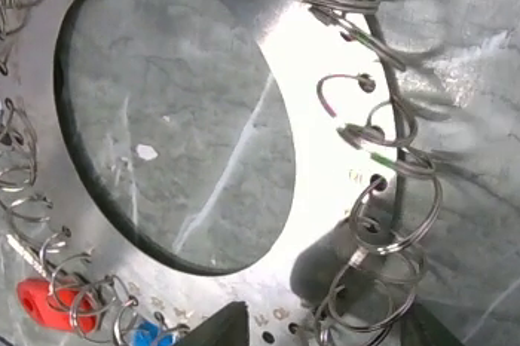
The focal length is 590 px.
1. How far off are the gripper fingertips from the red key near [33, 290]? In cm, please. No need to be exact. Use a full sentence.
The red key near [33, 290] lies roughly 15 cm from the fingertips.
